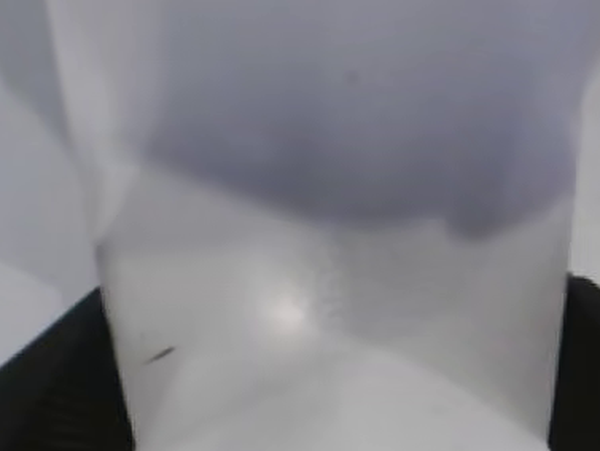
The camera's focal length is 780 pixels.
The eraser at x=328, y=207 or the point at x=498, y=445: which one is farther away from the camera? The point at x=498, y=445
Check which of the point at x=341, y=384 and the point at x=580, y=244 is farther from the camera. The point at x=580, y=244
distance from the eraser at x=328, y=207 to the point at x=131, y=10? 32 mm
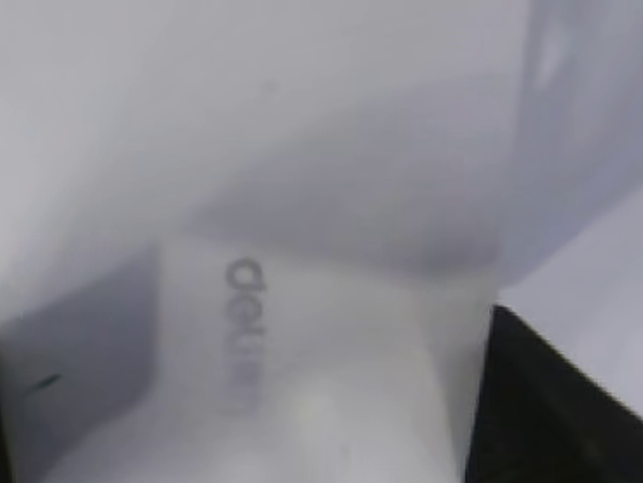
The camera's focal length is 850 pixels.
The point at x=187, y=344 or the point at x=629, y=16: which one is farther away from the camera? The point at x=629, y=16
Check which of the point at x=466, y=461 and the point at x=263, y=159 is farther from the camera. The point at x=466, y=461
distance from the point at x=497, y=459 to the eraser at x=236, y=136? 50 mm
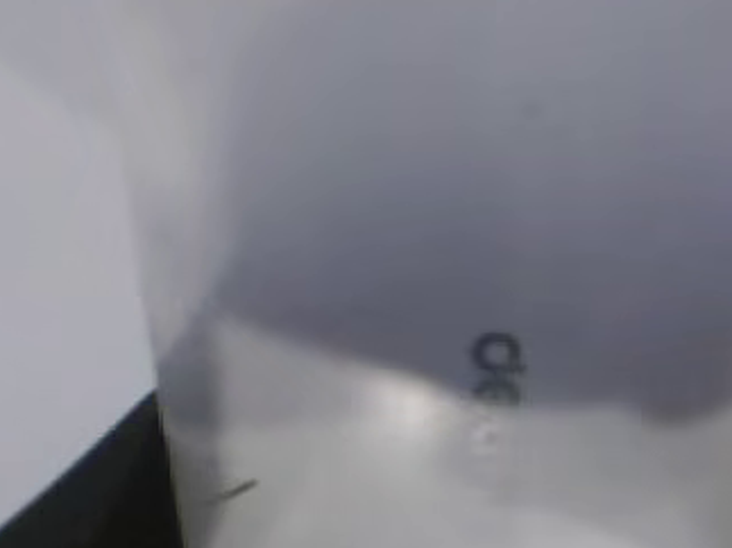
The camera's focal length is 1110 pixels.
The point at x=1, y=114 or the point at x=687, y=381: which one is farther away from the camera? The point at x=1, y=114
Check which of the point at x=62, y=284 and the eraser at x=497, y=399 is farther from the camera. The point at x=62, y=284
distance from the eraser at x=497, y=399 to the point at x=1, y=114? 152 mm
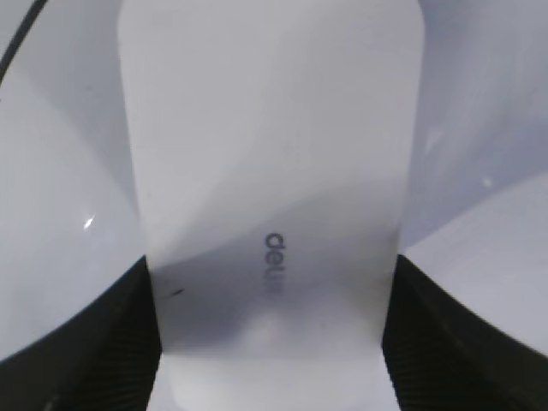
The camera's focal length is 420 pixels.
The point at x=181, y=13 or the point at x=324, y=248: which one is farther away from the camera? The point at x=324, y=248
Check which of the point at x=38, y=265 and the point at x=264, y=312 is farther from the camera. The point at x=38, y=265
distance from the eraser at x=270, y=171 to the point at x=446, y=36? 66 mm
